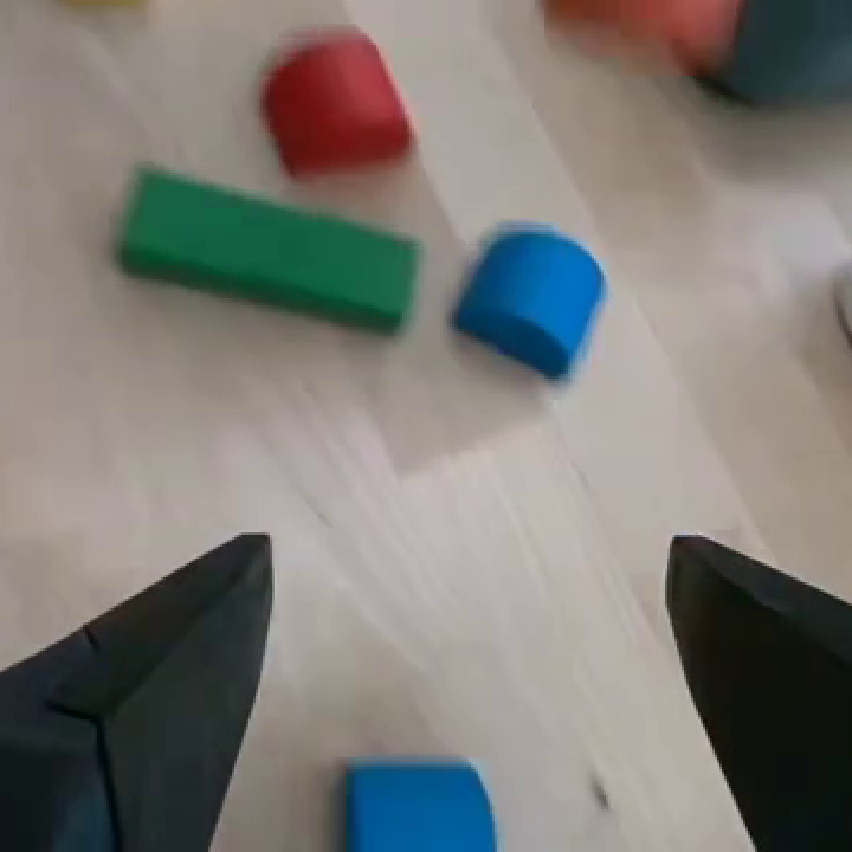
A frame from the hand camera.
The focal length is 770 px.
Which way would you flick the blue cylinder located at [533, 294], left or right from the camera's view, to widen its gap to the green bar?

Right.

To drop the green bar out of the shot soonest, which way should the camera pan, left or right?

Right.

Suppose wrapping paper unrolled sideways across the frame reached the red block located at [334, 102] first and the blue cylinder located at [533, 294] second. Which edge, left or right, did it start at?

Left.

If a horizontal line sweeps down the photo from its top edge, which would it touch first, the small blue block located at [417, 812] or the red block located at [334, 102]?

The red block.

